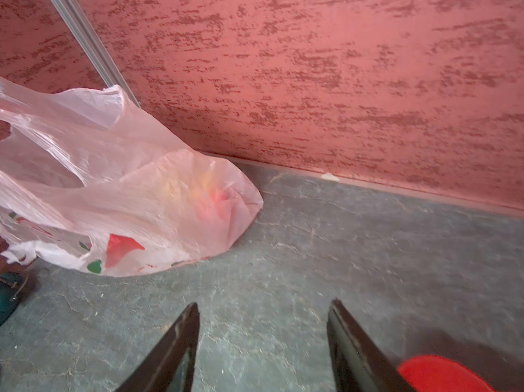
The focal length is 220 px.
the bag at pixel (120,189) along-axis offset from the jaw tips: 140 mm
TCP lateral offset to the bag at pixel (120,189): left: 139 mm
